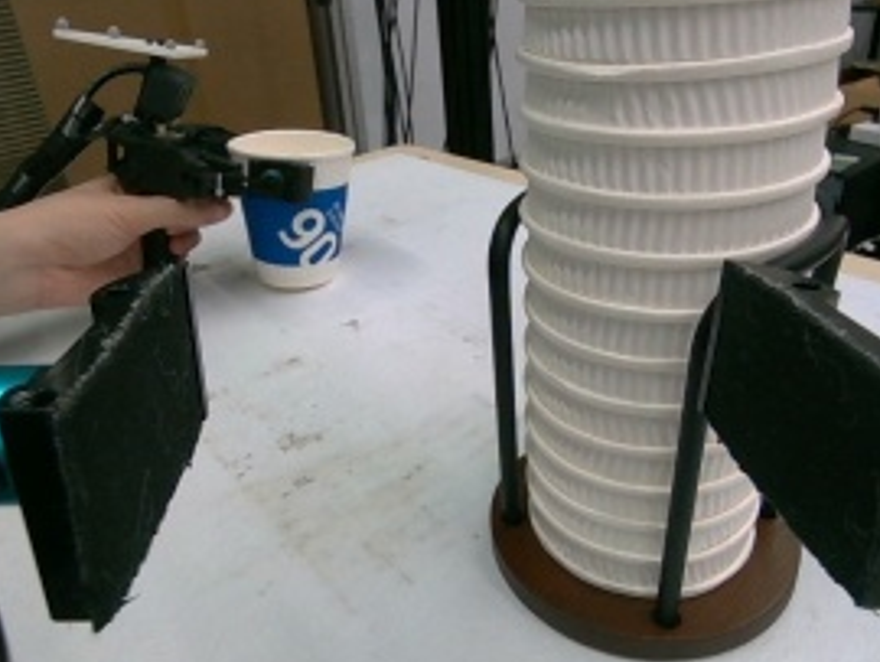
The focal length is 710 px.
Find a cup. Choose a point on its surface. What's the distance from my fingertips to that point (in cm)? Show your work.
Where the fingertips would meet: pixel (452, 399), depth ≈ 11.2 cm
Cup: pixel (294, 226), depth ≈ 45.6 cm
Forward = object depth - fingertip depth = 45.6 - 11.2 = 34.4 cm
Right of the fingertips ≈ -7.4 cm
Down from the fingertips ≈ -8.6 cm
Distance = sqrt(forward^2 + right^2 + down^2) = sqrt(34.4^2 + (-7.4)^2 + (-8.6)^2) = 36.2 cm
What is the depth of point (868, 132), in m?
1.55
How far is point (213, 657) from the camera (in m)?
0.24
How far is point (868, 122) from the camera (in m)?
1.61
